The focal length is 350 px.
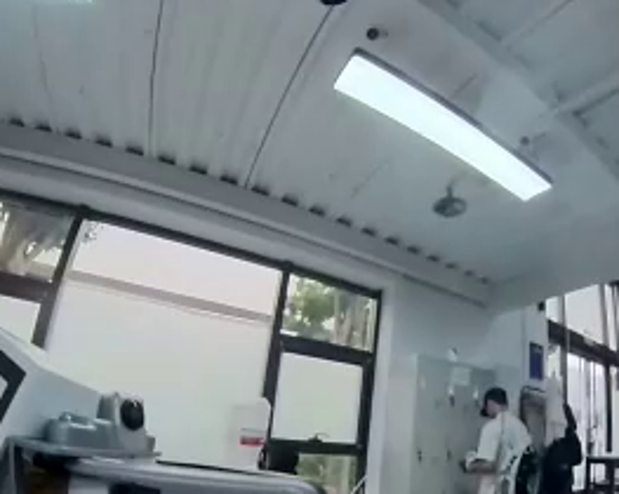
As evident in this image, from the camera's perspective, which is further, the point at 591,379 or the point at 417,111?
the point at 591,379

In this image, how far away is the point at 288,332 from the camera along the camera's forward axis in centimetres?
293.1

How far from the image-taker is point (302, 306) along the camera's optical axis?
3.053 m

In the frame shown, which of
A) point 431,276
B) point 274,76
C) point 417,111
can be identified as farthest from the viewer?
point 431,276

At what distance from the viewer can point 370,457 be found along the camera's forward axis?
8.481 ft

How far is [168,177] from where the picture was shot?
8.878 ft

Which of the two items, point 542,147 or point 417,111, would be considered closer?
point 417,111

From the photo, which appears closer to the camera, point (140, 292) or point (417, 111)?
point (417, 111)

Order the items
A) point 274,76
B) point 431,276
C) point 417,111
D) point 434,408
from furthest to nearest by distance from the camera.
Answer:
1. point 431,276
2. point 434,408
3. point 274,76
4. point 417,111

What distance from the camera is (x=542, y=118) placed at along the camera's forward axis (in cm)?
147.6

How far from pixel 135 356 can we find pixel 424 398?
2187 mm

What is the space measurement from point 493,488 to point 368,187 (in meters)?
2.279

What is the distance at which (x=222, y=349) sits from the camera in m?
2.759

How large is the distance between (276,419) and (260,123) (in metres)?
2.101

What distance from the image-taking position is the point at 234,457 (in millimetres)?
1903

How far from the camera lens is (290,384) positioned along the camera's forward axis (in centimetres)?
276.5

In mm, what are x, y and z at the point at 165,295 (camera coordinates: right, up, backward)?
(-1114, -330, -2791)

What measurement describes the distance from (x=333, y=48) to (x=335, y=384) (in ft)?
7.933

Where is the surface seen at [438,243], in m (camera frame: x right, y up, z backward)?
(1.104, 0.065, -2.993)

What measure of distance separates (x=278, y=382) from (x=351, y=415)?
71.3cm

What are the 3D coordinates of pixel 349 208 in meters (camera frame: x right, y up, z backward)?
(0.301, 0.304, -2.822)

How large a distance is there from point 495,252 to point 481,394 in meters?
1.278

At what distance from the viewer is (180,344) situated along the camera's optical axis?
8.830 feet
